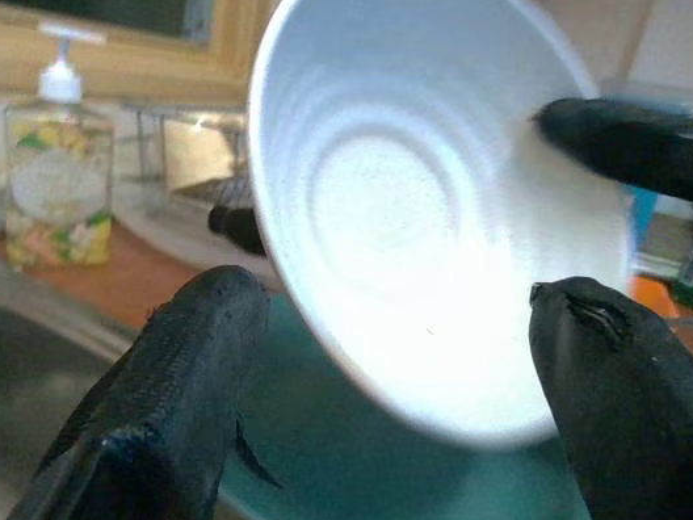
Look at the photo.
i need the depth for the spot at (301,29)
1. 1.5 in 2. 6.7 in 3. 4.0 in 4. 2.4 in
2.
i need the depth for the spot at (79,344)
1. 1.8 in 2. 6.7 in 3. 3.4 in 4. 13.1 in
4.
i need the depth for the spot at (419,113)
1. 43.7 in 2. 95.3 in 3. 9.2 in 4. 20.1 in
3.
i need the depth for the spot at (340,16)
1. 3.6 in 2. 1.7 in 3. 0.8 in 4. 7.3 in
4.
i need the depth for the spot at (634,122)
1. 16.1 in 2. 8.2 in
2.
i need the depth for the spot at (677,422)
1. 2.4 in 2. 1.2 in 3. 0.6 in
1.
